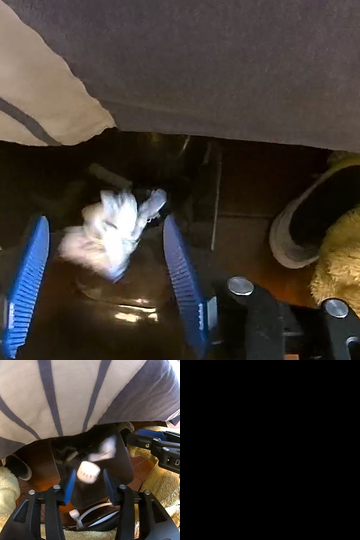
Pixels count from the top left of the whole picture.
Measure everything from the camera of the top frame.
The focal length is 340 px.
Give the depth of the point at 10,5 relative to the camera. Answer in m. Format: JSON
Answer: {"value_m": 0.075}
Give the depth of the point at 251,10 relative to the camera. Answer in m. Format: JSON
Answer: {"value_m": 0.075}
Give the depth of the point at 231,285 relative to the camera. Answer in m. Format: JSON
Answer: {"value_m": 0.085}
